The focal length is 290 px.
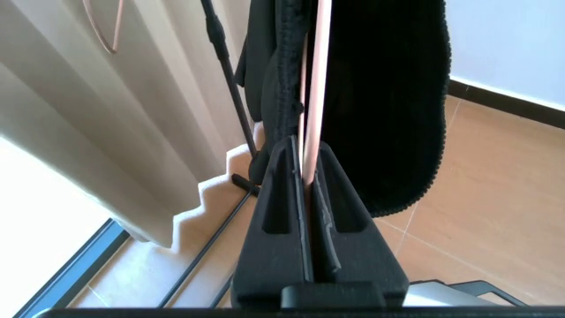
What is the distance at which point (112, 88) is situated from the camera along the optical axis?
2.438 ft

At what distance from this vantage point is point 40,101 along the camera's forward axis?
2.106 feet

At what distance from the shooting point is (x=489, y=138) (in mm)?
1238

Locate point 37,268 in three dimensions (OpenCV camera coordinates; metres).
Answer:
(-0.877, 0.393, 1.035)

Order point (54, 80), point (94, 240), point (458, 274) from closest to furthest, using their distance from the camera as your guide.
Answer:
point (54, 80)
point (458, 274)
point (94, 240)

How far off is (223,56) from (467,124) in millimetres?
1178

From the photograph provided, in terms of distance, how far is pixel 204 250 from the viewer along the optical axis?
1133mm

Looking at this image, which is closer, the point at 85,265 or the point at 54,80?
the point at 54,80

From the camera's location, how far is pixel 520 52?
1112 millimetres

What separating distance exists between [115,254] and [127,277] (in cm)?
12.6

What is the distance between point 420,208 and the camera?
111.5 centimetres

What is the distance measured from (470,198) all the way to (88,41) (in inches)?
52.52

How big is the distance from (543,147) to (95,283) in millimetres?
1894

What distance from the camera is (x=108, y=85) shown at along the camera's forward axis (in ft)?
2.377

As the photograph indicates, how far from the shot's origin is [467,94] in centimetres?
134.4

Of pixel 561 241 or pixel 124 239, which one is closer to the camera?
pixel 561 241

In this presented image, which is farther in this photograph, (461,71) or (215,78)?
(461,71)

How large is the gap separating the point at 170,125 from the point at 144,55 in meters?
0.268

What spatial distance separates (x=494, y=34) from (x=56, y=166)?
1527mm

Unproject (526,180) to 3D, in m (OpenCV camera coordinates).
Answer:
(0.965, 0.081, 1.109)

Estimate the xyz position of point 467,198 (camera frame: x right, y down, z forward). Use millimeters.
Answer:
(730, 150, 1107)

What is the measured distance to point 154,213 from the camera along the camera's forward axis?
3.478 feet

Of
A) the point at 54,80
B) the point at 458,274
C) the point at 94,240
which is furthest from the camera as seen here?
the point at 94,240
